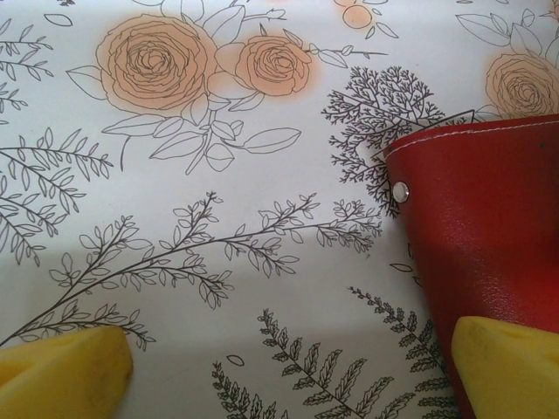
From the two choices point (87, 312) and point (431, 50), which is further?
point (431, 50)

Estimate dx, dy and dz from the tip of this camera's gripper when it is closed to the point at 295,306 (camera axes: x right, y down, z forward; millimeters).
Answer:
(2, -5, 10)

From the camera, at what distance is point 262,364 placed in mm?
98

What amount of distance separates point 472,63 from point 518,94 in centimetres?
2.3

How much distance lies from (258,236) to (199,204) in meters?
0.021

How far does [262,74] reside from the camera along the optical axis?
123 mm

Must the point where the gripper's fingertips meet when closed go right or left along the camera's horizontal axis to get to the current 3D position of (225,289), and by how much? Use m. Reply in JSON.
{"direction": "left", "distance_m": 0.019}

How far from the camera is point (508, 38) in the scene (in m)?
0.146

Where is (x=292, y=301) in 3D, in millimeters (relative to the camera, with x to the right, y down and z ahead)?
(3, 28, 104)

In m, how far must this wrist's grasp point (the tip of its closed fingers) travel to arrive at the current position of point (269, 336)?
0.009

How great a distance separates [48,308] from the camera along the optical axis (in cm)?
9.3

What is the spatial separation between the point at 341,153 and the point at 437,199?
3.5cm

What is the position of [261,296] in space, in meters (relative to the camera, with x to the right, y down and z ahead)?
(-0.006, 0.026, 0.103)

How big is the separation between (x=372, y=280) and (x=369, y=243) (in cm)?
1.2

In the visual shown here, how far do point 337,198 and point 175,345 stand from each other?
67 mm

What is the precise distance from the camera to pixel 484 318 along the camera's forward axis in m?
0.087

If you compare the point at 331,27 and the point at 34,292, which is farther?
the point at 331,27

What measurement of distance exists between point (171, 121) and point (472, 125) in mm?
98

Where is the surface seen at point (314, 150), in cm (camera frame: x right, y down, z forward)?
(1.1, -2.1, 11.8)

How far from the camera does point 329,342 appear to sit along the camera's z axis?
10.2 centimetres

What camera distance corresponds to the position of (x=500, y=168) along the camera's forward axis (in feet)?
0.346

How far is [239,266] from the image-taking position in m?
0.104

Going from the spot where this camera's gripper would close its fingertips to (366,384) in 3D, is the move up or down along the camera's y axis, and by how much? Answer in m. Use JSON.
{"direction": "down", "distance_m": 0.018}

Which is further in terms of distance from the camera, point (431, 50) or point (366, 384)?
point (431, 50)

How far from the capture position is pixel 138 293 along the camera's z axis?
9.8 cm
